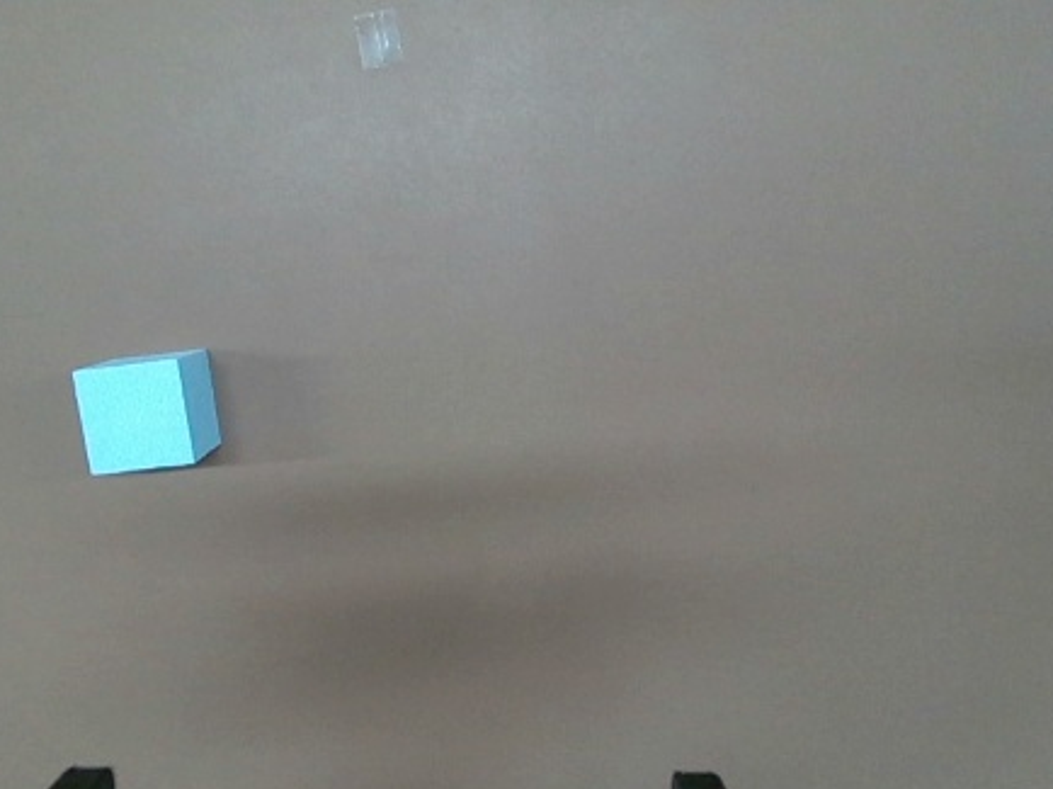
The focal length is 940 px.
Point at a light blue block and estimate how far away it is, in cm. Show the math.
Position in the image: (144, 406)
Endpoints: (82, 423), (214, 403)
Apparent size = sqrt((214 - 82)^2 + (423 - 403)^2) = 134 px
Real size: about 7.4 cm
Distance = focal length * real size / apparent size = 940 * 7.4 / 134 = 51.9 cm
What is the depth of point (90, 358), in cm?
57.2
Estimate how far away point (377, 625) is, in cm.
60.5
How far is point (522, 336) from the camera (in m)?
0.566
